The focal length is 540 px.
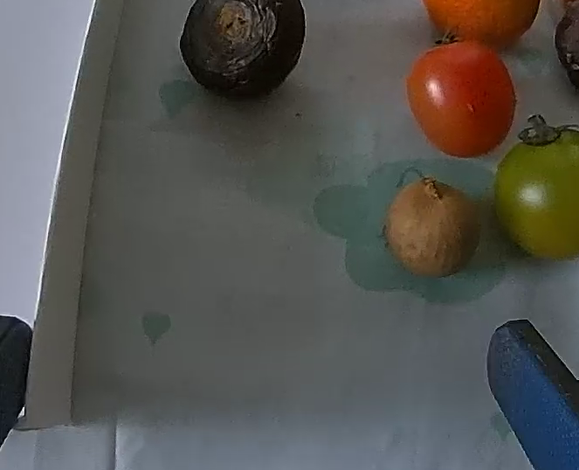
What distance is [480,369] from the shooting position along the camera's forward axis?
0.138 metres

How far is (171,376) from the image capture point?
0.134m

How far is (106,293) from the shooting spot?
14.0 centimetres

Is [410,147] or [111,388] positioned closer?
[111,388]

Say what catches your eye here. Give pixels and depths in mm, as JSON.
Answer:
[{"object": "small brown round fruit", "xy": [431, 217], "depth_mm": 129}, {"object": "large green tomato", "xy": [556, 190], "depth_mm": 125}, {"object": "red tomato", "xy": [460, 99], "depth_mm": 138}]

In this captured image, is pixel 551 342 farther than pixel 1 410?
Yes

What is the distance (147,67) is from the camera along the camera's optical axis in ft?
0.543

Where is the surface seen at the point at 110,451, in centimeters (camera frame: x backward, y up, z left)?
(-12.6, -5.7, 4.5)

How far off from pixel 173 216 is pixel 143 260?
0.050 feet

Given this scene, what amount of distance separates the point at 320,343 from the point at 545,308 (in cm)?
6.7

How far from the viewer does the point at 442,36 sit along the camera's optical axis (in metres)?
0.174

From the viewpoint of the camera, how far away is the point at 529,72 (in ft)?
0.563

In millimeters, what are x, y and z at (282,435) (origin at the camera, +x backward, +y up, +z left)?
(-131, -51, 1)

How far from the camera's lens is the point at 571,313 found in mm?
144

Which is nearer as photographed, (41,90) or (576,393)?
(576,393)

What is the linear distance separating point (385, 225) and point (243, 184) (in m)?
0.042

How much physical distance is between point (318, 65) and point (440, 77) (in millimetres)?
45

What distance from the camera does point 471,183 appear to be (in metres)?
0.156
